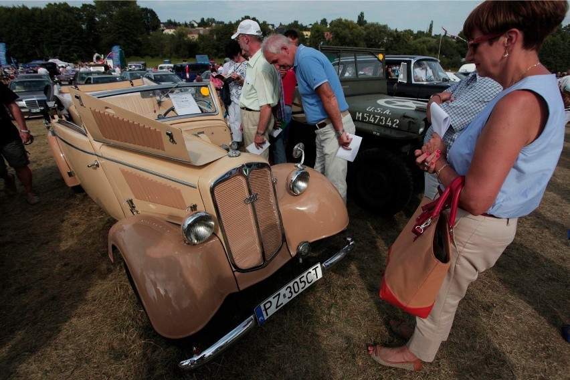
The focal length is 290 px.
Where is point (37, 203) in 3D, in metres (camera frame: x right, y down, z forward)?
(-3.65, 0.20, 4.26)

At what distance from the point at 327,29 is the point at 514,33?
72216 millimetres

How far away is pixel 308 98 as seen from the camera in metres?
2.81

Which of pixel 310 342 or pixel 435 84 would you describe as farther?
pixel 435 84

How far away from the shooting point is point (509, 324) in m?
2.24

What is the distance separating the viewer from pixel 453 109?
2121 millimetres

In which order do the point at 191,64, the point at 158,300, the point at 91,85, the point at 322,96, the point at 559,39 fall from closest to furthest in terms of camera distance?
1. the point at 158,300
2. the point at 322,96
3. the point at 91,85
4. the point at 191,64
5. the point at 559,39

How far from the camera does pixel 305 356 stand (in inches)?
79.6

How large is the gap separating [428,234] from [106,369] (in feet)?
7.21

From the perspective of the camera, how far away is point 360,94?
4.65 meters

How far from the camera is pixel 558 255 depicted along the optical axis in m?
3.04

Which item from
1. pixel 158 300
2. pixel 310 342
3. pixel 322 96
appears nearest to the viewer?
pixel 158 300

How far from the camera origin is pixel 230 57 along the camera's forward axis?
4.98 meters

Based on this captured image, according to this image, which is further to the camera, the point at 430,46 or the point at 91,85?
the point at 430,46

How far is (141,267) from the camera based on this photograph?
5.49ft

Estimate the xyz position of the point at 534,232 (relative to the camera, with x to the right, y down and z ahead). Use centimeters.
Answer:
(298, 51, 346)

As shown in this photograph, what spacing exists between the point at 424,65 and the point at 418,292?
7.01 m

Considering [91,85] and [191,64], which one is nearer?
[91,85]

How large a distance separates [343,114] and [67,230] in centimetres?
358

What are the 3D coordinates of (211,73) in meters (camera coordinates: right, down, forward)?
(-1.23, -1.96, 4.88)

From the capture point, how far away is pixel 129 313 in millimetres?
2363

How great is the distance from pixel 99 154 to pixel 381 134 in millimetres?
3066

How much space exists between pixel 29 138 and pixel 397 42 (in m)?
60.0
